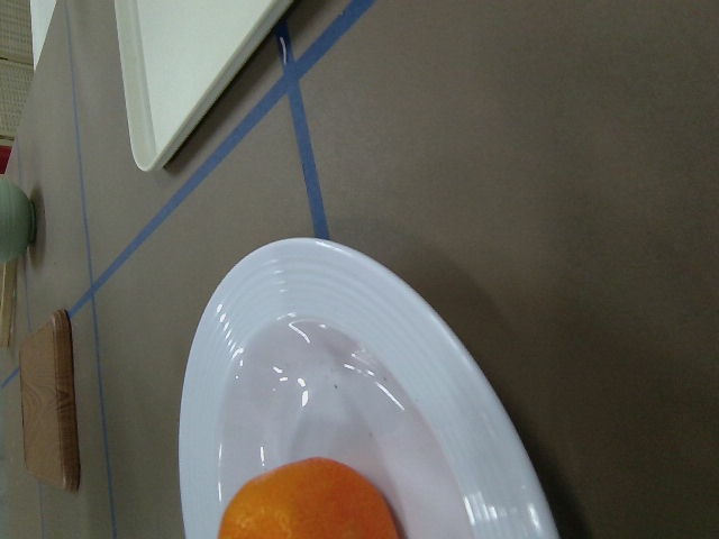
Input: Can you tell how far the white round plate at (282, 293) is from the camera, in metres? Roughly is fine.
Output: approximately 0.21 m
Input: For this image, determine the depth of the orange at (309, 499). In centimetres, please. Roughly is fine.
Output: approximately 18 cm
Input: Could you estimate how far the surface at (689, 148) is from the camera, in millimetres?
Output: approximately 128 mm
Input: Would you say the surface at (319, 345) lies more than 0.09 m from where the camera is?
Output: yes
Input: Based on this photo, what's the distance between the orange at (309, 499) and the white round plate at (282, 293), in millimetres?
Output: approximately 76 mm
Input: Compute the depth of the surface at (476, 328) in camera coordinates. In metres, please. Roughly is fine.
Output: approximately 0.18 m
